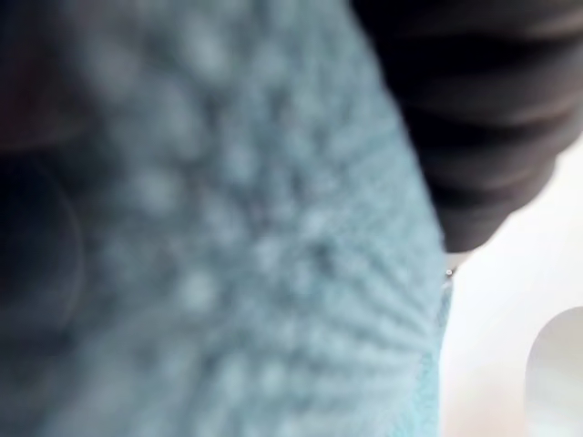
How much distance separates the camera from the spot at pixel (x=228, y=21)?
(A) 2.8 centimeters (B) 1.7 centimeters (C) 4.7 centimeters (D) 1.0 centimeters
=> C
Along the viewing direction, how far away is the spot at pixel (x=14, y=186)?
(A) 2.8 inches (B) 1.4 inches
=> B
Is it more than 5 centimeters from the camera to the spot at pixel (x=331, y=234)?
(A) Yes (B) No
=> A
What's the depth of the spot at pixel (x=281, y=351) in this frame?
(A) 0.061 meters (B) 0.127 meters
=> A
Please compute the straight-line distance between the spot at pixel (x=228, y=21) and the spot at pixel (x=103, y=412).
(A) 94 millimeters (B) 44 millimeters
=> A
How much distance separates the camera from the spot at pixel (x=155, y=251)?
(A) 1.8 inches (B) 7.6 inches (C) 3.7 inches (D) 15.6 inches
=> A
